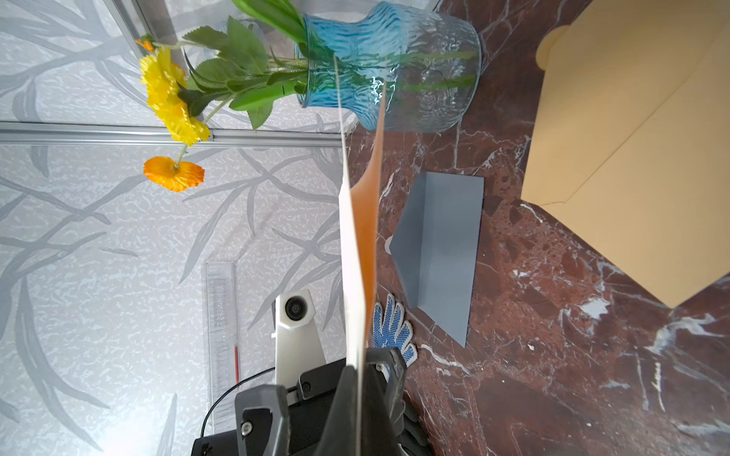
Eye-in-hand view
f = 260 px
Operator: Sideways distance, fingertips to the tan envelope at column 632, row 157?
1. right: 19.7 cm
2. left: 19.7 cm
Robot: 1
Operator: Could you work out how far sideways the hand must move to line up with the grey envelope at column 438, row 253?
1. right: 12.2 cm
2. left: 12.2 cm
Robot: 1
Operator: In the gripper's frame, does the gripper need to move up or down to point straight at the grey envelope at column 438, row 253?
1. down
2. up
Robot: 1
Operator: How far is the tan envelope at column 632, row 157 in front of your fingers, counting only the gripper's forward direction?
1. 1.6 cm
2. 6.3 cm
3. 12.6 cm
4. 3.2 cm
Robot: 3
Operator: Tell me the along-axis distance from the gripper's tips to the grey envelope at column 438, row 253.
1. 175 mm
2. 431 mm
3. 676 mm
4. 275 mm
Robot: 4
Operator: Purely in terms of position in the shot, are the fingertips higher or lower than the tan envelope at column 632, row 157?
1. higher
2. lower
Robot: 2
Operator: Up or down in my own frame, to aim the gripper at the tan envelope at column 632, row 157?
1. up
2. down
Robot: 1
